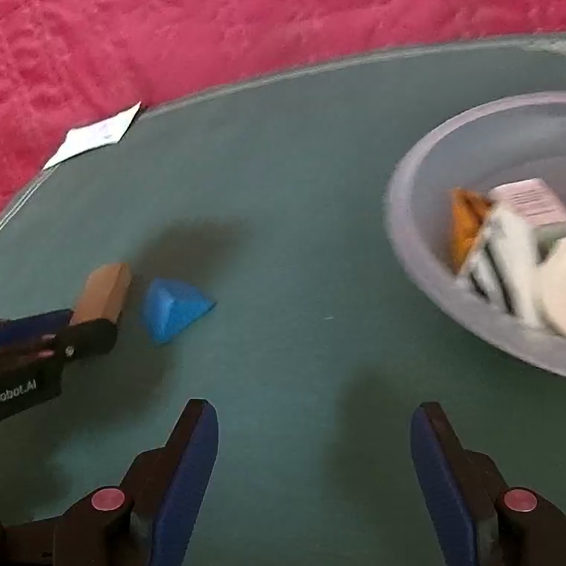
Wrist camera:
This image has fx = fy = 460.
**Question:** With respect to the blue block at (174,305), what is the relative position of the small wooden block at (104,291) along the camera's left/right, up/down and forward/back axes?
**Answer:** 53 mm to the left, 7 mm up, 24 mm forward

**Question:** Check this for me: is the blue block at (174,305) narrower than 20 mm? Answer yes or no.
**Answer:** no

